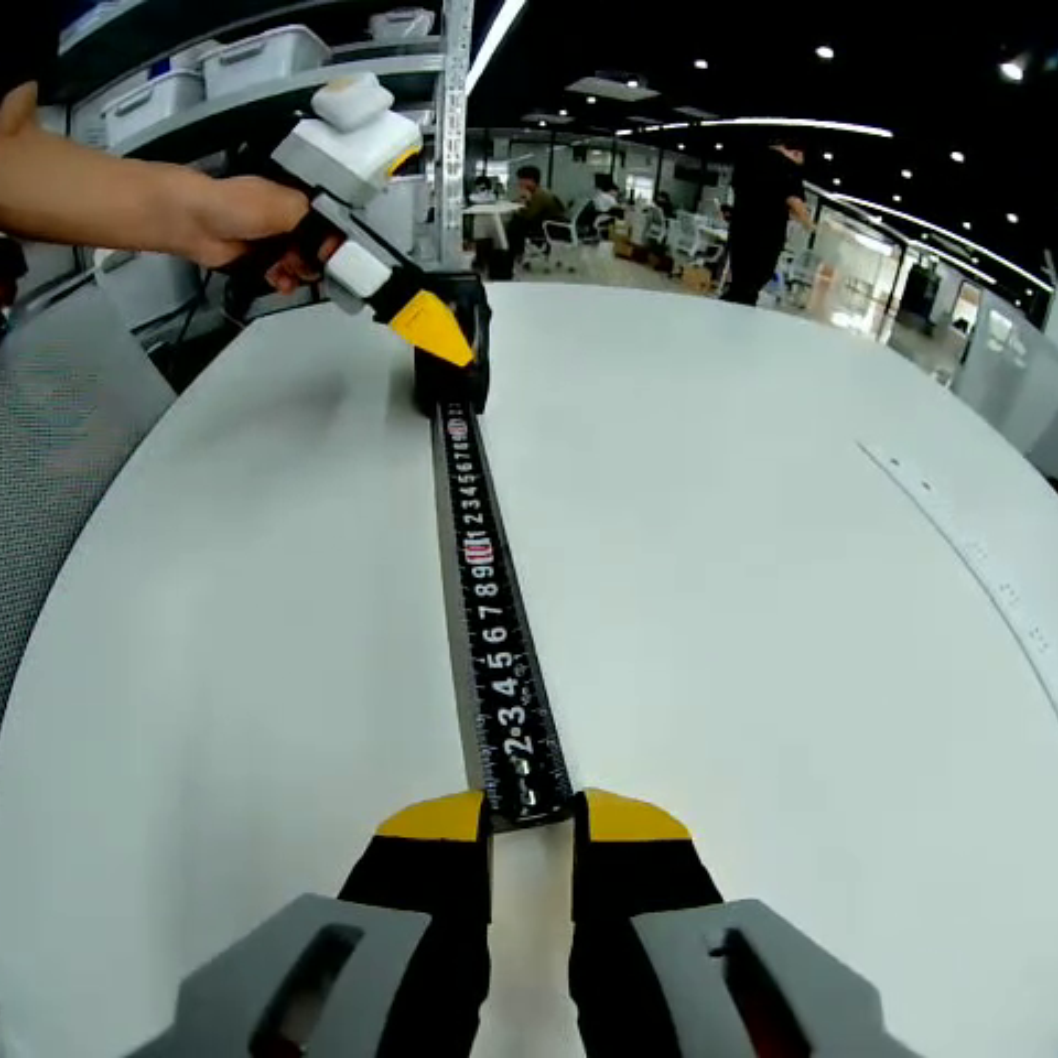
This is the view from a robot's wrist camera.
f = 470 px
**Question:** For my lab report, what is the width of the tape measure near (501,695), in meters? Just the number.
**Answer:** 0.027

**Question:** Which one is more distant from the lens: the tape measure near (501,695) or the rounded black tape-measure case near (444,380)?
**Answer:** rounded black tape-measure case

